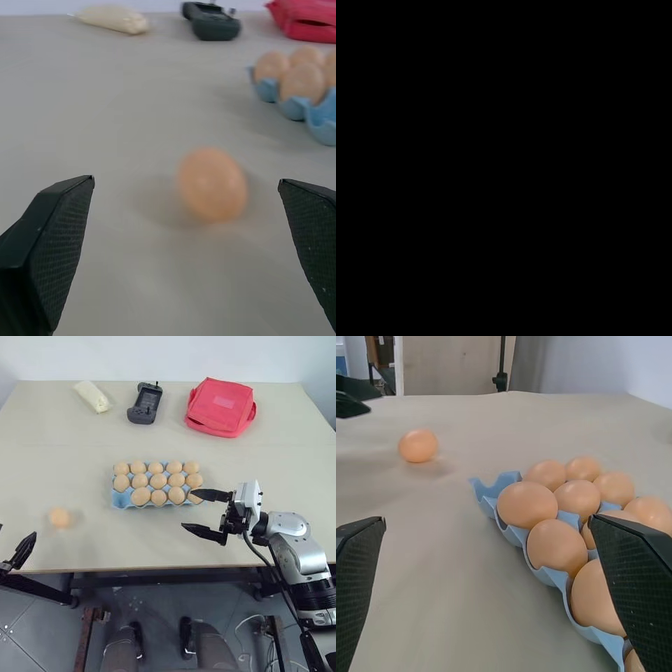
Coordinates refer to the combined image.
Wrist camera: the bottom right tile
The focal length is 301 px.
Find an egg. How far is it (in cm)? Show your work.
Position in the image: (418, 445)
Endpoints: (398, 446), (438, 446)
Size in pixels = 438 - 398 = 40 px
Real size ≈ 4.9 cm
Depth = focal length × real size / size in pixels = 301 × 4.9 / 40 = 36.9 cm
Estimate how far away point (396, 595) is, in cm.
20.7
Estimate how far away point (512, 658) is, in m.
0.176
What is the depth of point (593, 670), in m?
0.173
